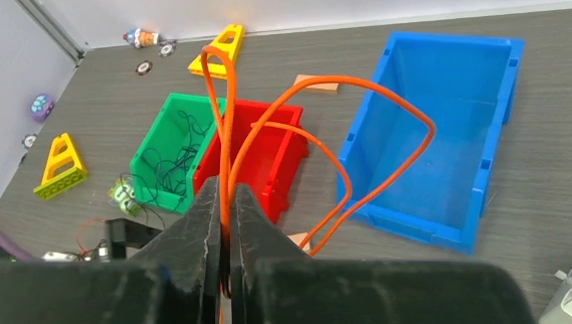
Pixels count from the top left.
What is the Euclidean distance between the spot at <59, 221> and the spot at <283, 49> (inches)?
20.1
Please tell me the depth of the spot at <53, 5> as seen from the camera. Measure in inches.
36.0
dist the spot at <523, 184> to the spot at <113, 213> (inches)?
23.6
How much distance separates the camera from the spot at <283, 49> (inches)?
31.2
What distance separates the spot at <523, 184> from the camera (inches)?
21.6
What distance separates the spot at <59, 221> from the camera (inches)?
29.1
